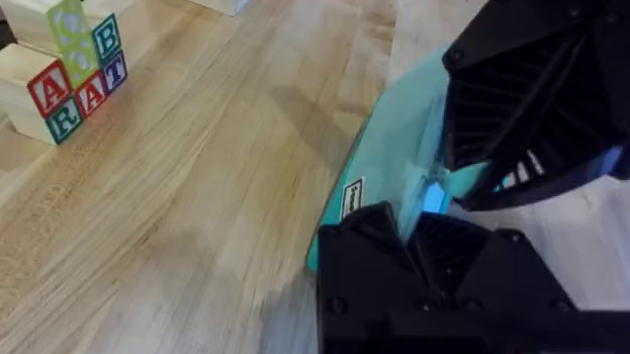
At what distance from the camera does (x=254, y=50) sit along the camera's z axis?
14.88 inches

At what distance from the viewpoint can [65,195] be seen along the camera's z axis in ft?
0.794

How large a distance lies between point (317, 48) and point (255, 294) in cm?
27.9

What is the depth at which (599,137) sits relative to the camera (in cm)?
13.6

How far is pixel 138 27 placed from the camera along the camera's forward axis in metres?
0.359

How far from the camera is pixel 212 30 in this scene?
0.382 metres

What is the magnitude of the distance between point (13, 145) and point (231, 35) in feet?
0.711

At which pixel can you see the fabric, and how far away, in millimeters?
(395, 156), 201 millimeters

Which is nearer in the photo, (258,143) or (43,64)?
(43,64)

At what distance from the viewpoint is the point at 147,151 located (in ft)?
0.907

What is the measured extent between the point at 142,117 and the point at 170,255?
0.124 meters

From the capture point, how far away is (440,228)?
6.91 inches

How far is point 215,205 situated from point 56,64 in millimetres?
135

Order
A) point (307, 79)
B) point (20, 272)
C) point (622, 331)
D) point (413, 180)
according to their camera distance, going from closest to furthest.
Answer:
point (622, 331) < point (413, 180) < point (20, 272) < point (307, 79)

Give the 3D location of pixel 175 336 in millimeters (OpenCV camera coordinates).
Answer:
(-79, 90, 207)

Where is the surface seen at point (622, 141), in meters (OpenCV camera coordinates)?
(0.107, -0.012, 0.129)

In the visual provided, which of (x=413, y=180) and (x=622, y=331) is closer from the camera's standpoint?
(x=622, y=331)

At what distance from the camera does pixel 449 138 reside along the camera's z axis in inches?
6.79
